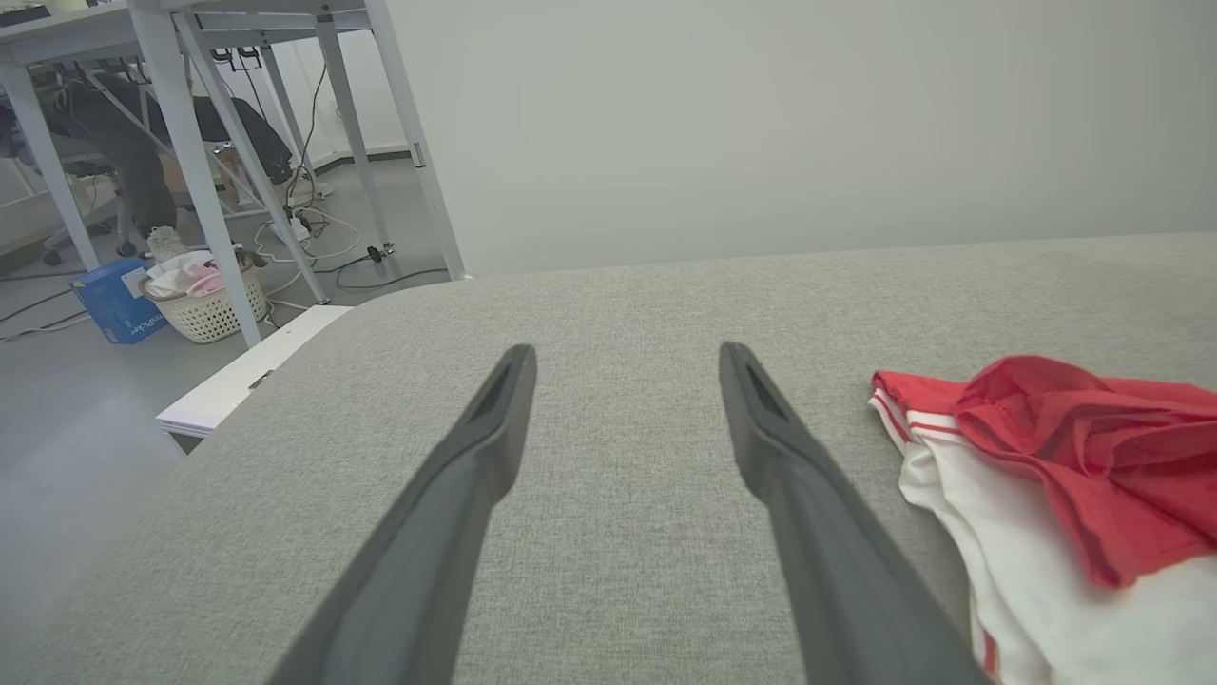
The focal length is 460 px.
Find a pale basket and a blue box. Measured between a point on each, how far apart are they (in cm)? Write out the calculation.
Pale basket: pixel (205, 306), depth ≈ 116.6 cm
Blue box: pixel (117, 299), depth ≈ 124.4 cm
Gap in the image plane ≈ 34.7 cm
Depth gap = 124.4 - 116.6 = 7.8 cm
Total distance = √(gap in the image plane² + depth gap²) = √(34.7² + 7.8²) = 35.6 cm
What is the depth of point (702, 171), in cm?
63.5
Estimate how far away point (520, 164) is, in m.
0.662
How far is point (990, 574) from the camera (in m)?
0.170
